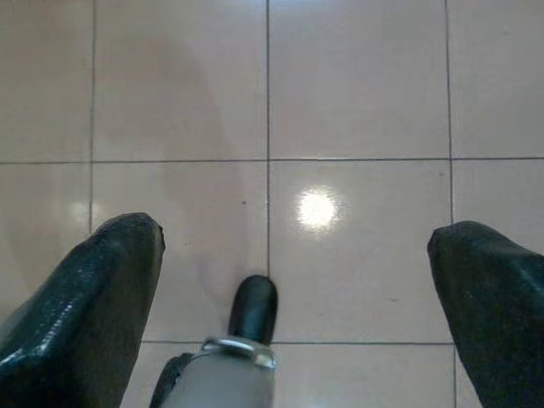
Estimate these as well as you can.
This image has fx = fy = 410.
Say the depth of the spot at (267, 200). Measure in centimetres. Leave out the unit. 66.3
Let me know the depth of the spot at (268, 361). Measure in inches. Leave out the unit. 20.8
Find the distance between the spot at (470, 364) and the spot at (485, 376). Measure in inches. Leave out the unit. 0.2
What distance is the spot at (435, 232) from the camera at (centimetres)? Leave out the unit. 10.1
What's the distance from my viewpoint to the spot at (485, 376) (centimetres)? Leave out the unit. 7.9
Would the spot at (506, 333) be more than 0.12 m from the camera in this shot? Nope.
